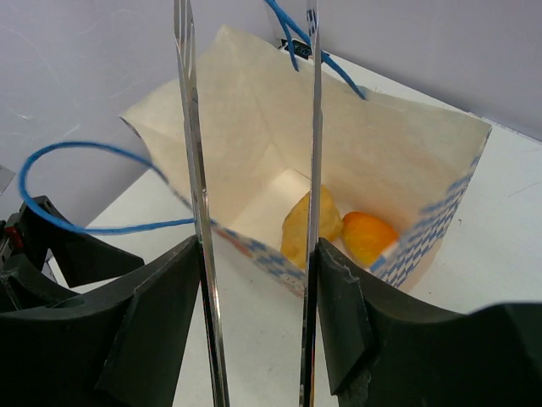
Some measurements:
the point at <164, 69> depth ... 0.633 meters.
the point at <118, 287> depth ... 0.089 meters.
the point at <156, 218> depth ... 0.617 meters.
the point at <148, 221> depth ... 0.620 meters.
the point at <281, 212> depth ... 0.522 meters.
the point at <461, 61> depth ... 0.485 meters.
